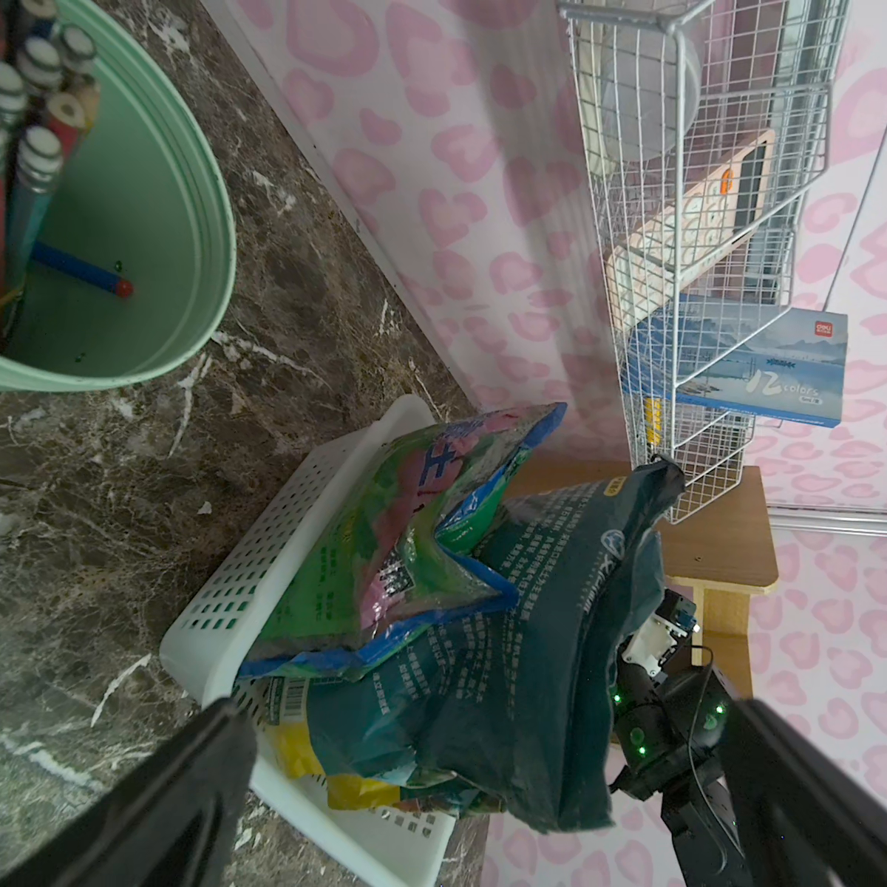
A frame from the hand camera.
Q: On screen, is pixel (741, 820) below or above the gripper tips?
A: below
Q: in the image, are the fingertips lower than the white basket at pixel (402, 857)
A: no
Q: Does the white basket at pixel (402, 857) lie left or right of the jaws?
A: left
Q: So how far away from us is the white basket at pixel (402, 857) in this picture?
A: around 0.413m
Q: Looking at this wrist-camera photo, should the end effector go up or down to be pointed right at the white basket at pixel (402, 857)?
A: down
